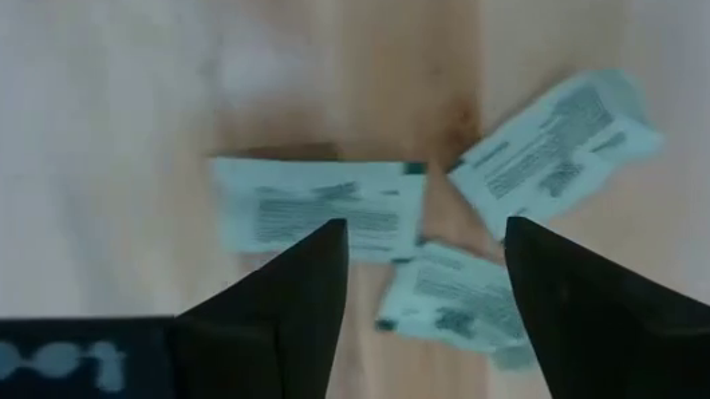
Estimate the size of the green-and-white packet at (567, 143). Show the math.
Actual span ≈ 5.9 cm
Edges: (474, 206), (639, 96)
Apparent span = √((639 - 474)² + (206 - 96)²) = 198 px
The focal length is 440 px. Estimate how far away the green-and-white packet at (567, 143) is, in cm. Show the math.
Distance = focal length × actual span / apparent span = 440 × 5.9 / 198 = 13.1 cm
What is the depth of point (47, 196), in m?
0.125
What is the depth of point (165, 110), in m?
0.121
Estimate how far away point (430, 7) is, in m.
0.119
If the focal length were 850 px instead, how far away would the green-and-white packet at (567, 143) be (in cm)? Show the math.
Distance = focal length × actual span / apparent span = 850 × 5.9 / 198 = 25.3 cm
